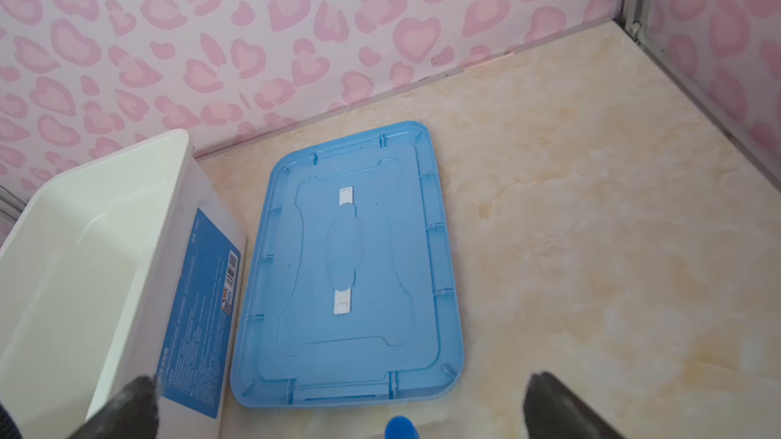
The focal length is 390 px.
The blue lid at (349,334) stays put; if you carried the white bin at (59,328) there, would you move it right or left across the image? right
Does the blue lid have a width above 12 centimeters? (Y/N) Y.
